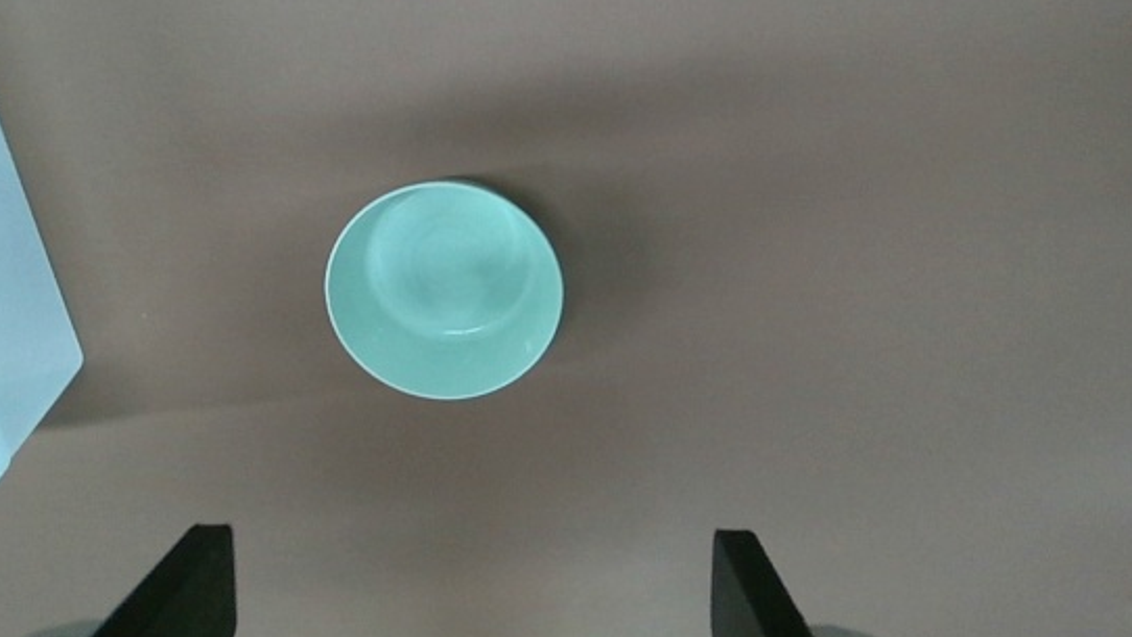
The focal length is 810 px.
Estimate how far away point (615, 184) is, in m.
0.436
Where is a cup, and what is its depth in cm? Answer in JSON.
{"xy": [445, 280], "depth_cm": 45.8}
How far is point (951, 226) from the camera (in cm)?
44.6
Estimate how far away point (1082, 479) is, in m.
0.510
